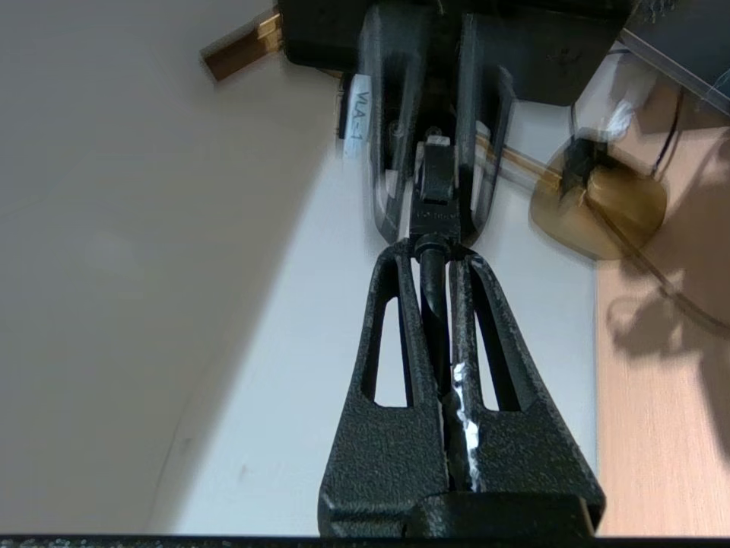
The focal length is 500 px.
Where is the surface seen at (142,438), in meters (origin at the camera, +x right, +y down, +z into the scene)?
(-0.157, 0.116, 0.350)

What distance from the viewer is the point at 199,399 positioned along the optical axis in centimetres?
37.3

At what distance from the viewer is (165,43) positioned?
1.652 ft

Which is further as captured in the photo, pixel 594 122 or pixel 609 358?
pixel 594 122

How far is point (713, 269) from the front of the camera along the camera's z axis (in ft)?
1.408

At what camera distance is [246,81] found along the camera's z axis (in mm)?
524

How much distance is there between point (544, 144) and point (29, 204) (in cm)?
58.4

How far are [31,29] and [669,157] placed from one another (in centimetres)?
65.2

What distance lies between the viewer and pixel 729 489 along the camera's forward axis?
0.345m

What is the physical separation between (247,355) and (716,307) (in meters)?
0.407

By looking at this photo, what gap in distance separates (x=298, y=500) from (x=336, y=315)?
155 mm

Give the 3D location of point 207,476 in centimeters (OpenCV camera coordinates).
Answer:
(-11.3, 14.5, 35.3)

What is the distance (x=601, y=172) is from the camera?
0.489 meters

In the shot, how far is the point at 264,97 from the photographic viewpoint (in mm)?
523

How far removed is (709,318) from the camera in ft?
1.360

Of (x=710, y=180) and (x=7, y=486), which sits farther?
(x=710, y=180)

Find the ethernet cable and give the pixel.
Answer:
[434, 296]

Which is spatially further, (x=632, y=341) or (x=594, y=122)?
(x=594, y=122)
